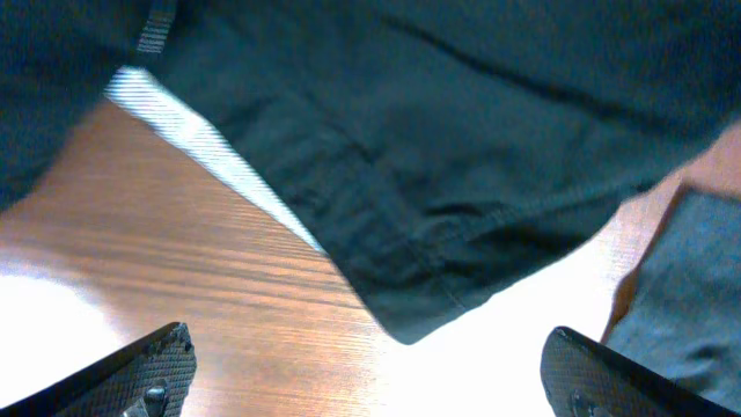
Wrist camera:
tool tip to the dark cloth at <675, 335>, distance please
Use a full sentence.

Distance from the claw tips to the dark cloth at <675, 335> is estimated at 21.9cm.

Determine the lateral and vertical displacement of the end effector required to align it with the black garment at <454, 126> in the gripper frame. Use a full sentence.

The planar move that aligns the end effector with the black garment at <454, 126> is 4.4cm right and 2.9cm up.

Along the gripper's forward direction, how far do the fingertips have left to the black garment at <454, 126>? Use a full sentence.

Measured along the approach axis, the fingertips are short of the black garment at <454, 126> by 12.0cm.

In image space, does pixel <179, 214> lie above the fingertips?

Yes.

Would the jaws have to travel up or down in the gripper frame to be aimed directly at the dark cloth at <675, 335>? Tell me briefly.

You'd move down.

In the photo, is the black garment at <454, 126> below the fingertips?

No.

